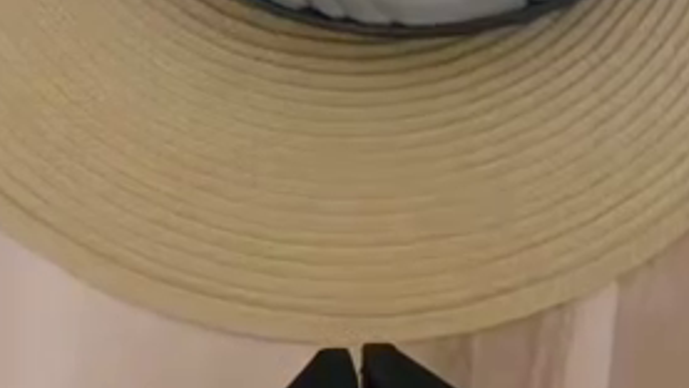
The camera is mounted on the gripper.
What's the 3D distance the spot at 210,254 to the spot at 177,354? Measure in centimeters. I'd say 3.2 centimeters.
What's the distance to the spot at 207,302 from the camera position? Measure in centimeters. About 24.5 centimeters.
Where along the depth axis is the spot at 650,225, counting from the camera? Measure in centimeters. Depth: 26.5 centimeters.
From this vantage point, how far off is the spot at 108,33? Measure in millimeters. Roughly 260 millimeters.
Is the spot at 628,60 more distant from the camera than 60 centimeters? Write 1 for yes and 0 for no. 0
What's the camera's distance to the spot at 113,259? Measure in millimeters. About 245 millimeters from the camera.
